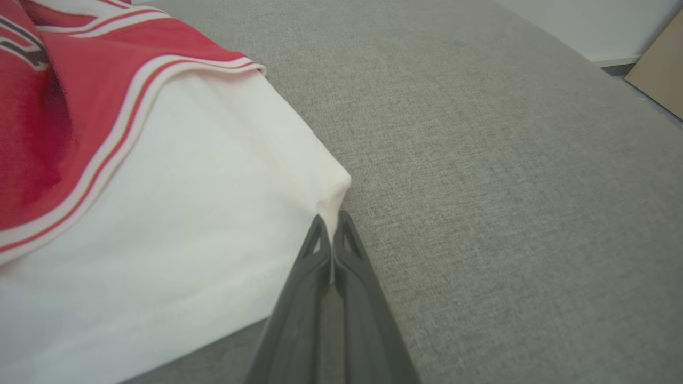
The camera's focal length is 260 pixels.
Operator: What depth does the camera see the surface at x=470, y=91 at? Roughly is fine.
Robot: around 6 in
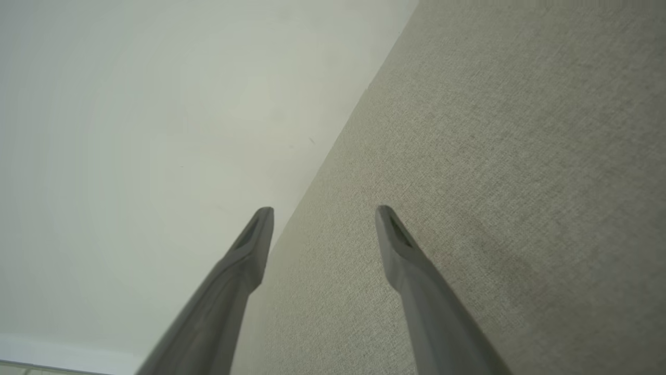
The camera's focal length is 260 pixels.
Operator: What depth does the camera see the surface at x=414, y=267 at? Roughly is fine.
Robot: around 3 in
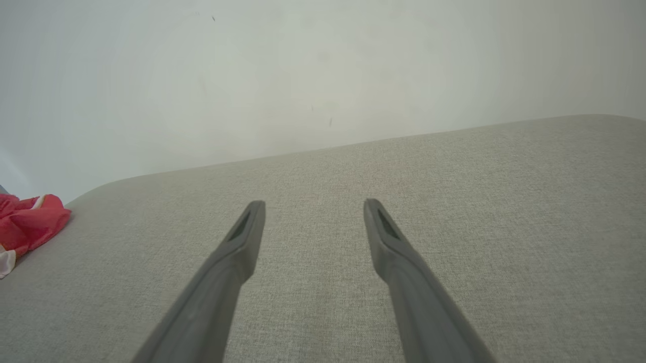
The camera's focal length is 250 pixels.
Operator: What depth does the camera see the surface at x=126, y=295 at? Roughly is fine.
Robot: around 9 in
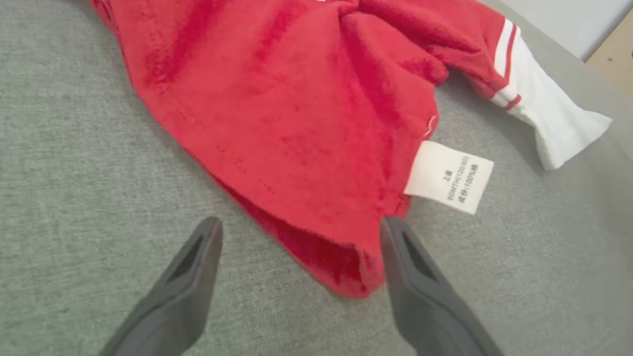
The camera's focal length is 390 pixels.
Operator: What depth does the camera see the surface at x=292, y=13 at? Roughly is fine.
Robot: around 9 in
